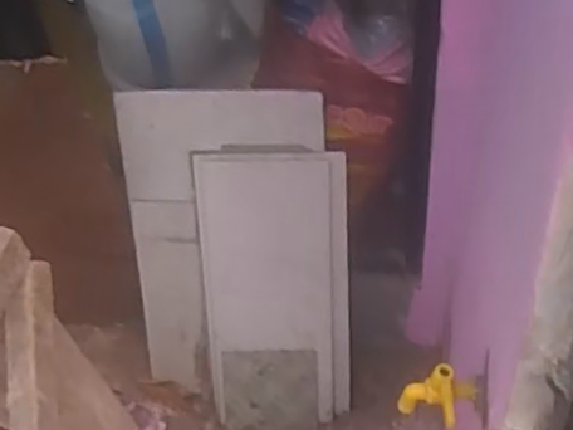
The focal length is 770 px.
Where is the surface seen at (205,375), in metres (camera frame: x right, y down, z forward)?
(-0.180, 0.358, 1.718)

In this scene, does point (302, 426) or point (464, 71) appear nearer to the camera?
point (464, 71)

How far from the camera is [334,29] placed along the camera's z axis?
54.58 inches

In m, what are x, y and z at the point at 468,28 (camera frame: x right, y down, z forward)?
(0.288, -0.296, 1.201)

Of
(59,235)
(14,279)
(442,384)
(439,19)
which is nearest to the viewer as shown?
(14,279)

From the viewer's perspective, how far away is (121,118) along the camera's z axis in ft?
4.93

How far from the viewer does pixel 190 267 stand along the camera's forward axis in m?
1.65

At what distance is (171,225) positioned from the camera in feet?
5.30

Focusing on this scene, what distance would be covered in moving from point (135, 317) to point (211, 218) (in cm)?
54.2

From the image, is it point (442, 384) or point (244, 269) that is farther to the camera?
point (244, 269)

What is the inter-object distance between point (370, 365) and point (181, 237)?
1.691 ft

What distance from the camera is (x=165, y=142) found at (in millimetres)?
1533

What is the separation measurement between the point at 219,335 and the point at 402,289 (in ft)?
1.36

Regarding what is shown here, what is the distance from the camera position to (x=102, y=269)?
1.89m

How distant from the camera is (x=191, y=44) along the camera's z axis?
6.685 feet

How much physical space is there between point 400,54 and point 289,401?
774 mm

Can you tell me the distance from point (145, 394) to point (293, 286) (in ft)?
1.41

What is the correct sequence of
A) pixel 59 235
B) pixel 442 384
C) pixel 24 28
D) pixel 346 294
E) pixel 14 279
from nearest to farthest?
1. pixel 14 279
2. pixel 442 384
3. pixel 24 28
4. pixel 346 294
5. pixel 59 235

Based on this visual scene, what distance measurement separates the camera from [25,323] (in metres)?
0.71

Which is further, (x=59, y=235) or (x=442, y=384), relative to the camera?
(x=59, y=235)

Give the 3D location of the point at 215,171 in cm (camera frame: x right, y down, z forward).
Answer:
(-13.6, -8.3, 148.4)

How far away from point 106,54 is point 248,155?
74.0 cm

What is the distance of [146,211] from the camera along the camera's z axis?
1602 mm
